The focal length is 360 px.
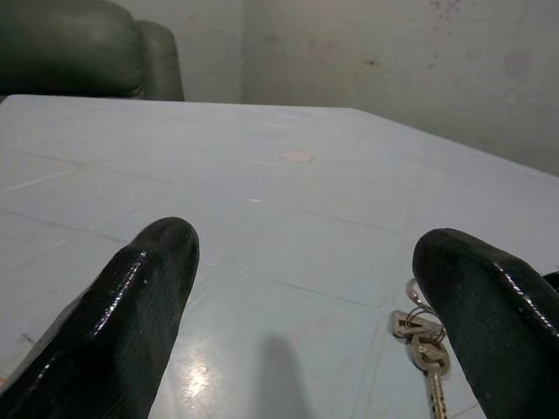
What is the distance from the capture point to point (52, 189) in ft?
1.005

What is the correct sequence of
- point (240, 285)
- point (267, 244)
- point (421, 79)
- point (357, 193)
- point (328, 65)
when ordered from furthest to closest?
point (328, 65) → point (421, 79) → point (357, 193) → point (267, 244) → point (240, 285)

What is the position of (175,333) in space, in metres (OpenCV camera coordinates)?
(-0.026, 0.031, 0.086)

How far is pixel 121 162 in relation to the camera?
383 millimetres

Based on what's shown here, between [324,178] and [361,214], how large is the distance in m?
0.091

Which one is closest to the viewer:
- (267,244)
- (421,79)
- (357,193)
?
(267,244)

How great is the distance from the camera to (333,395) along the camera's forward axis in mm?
155

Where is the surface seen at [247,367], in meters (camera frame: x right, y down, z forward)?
(-0.017, 0.076, 0.164)

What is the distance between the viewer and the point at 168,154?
428mm

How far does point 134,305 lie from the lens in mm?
63

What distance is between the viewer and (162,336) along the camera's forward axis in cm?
7.6

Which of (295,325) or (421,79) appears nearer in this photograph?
(295,325)

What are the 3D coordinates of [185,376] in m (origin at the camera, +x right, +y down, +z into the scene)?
(-0.044, 0.077, 0.155)

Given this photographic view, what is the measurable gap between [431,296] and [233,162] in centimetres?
35.4

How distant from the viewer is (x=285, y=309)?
0.202m

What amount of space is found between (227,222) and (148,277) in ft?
0.724

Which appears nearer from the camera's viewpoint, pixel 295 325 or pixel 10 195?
pixel 295 325

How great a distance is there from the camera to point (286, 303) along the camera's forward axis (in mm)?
207

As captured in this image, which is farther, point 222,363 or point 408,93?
point 408,93

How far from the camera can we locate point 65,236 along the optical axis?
0.242 meters

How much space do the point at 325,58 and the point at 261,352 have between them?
3.708 ft

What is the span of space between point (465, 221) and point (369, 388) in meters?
0.237

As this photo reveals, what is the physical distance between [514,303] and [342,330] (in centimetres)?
13.7
